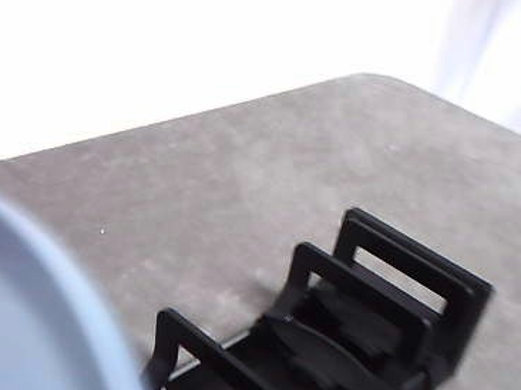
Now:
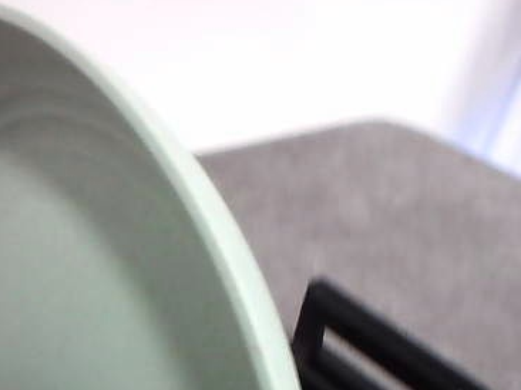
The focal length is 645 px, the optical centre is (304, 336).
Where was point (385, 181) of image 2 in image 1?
[380, 131]
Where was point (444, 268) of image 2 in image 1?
[438, 204]
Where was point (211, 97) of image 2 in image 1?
[226, 58]
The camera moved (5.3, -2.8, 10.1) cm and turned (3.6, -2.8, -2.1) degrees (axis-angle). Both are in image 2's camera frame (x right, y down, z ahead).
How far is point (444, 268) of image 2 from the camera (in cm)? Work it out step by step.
In image 1: (438, 204)
Lens distortion: small
With the camera's turn undone = (438, 204) rotated by (-3.6, 2.8, 2.1) degrees = (474, 250)
Shift in x = 474 - 444 = 30 px
Pixels from centre = 474 - 304 = 170 px
Depth = (focal length * move right - pixels from centre * move ahead) / shift = (645 * 5.3 - 170 * 10.1) / 30 = (3418.5 - 1717) / 30 = 1701.5 / 30 = 56.7 cm
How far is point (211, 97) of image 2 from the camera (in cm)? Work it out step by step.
In image 1: (226, 58)
Lens distortion: small
With the camera's turn undone = (226, 58) rotated by (-3.6, 2.8, 2.1) degrees = (269, 104)
Shift in x = 269 - 211 = 58 px
Pixels from centre = 269 - 304 = -35 px
Depth = (focal length * move right - pixels from centre * move ahead) / shift = (645 * 5.3 - (-35) * 10.1) / 58 = (3418.5 - (-353.5)) / 58 = 3772 / 58 = 65.0 cm
